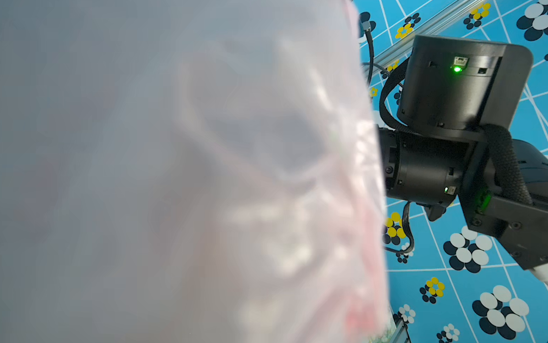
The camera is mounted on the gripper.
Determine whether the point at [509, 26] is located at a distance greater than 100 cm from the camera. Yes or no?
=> no
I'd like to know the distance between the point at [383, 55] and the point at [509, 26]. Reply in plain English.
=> Straight-line distance, the point at [383, 55] to the point at [509, 26]: 32.8 cm.
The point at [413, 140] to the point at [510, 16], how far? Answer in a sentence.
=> From the point at [413, 140] to the point at [510, 16] it is 71.2 cm.
